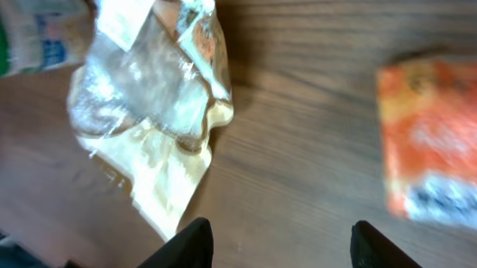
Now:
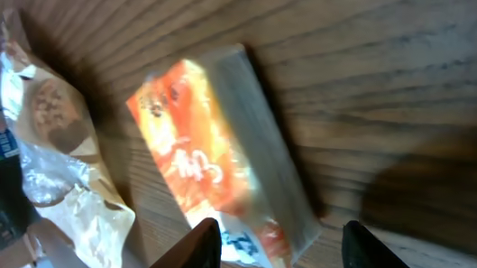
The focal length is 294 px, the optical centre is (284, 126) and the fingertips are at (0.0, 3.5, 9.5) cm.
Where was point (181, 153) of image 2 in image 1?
[424, 127]
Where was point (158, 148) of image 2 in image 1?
[389, 116]
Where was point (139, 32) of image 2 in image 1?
out of view
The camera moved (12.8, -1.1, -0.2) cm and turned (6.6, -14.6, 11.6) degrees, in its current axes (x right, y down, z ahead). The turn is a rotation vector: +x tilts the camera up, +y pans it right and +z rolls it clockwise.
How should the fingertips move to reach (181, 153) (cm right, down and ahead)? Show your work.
In image 1: (424, 127)
Lens distortion: small
Without the rotation = (424, 127) rotated by (-6.6, 14.6, -11.6) degrees = (531, 122)
Shift in x = 531 − 181 = 350 px
Pixels from centre = 531 − 284 = 247 px
Depth = (focal length × move right − pixels from centre × move ahead) ÷ shift = (294 × 12.8 − 247 × (-0.2)) ÷ 350 = (3763.2 − (-49.4)) ÷ 350 = 3812.6 ÷ 350 = 10.9 cm
Right of the camera = (x − centre x) × depth ÷ focal length = (181 − 284) × 10.9 ÷ 294 = -3.8 cm
Down from the camera = (y − centre y) × depth ÷ focal length = (153 − 126) × 10.9 ÷ 294 = 1.0 cm
Offset = (right, down, depth) − fingertips = (-3.8, 1.0, 10.9) − (0.0, 3.5, 9.5) = (-3.8, -2.5, 1.4) cm
Would closing now pinch that exact spot? no
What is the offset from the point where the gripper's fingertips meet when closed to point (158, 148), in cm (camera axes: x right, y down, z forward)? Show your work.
In image 1: (389, 116)
Lens distortion: small
Without the rotation = (389, 116) rotated by (-6.6, 14.6, -11.6) degrees = (482, 119)
Shift in x = 482 − 158 = 324 px
Pixels from centre = 482 − 284 = 198 px
Depth = (focal length × move right − pixels from centre × move ahead) ÷ shift = (294 × 12.8 − 198 × (-0.2)) ÷ 324 = (3763.2 − (-39.6)) ÷ 324 = 3802.8 ÷ 324 = 11.7 cm
Right of the camera = (x − centre x) × depth ÷ focal length = (158 − 284) × 11.7 ÷ 294 = -5.0 cm
Down from the camera = (y − centre y) × depth ÷ focal length = (148 − 126) × 11.7 ÷ 294 = 0.9 cm
Offset = (right, down, depth) − fingertips = (-5.0, 0.9, 11.7) − (0.0, 3.5, 9.5) = (-5.0, -2.6, 2.2) cm
Would closing now pinch that exact spot? no
